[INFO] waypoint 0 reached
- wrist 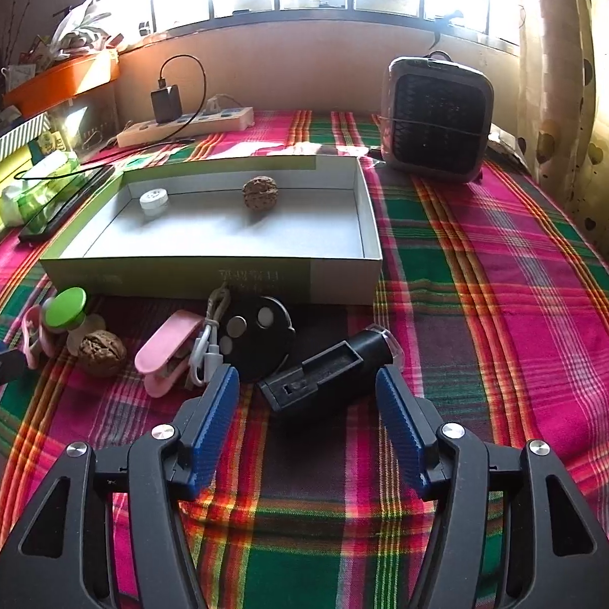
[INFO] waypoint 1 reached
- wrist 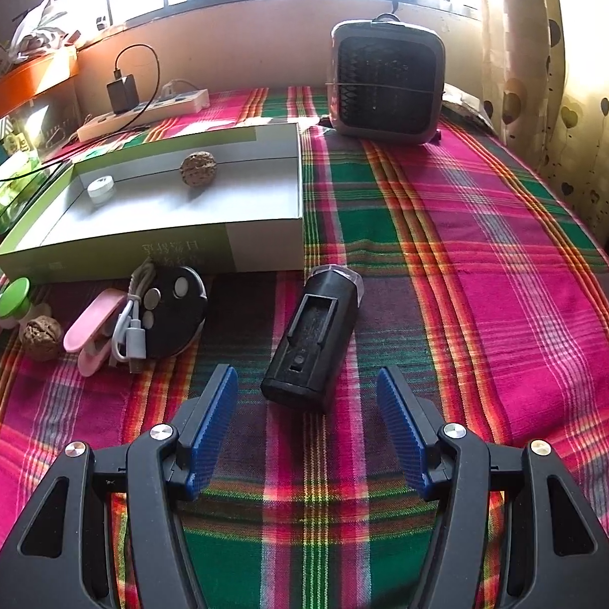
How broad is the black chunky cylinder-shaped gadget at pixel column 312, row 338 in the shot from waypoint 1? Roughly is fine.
26 millimeters

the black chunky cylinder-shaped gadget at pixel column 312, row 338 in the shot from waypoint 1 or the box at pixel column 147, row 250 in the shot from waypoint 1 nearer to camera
the black chunky cylinder-shaped gadget

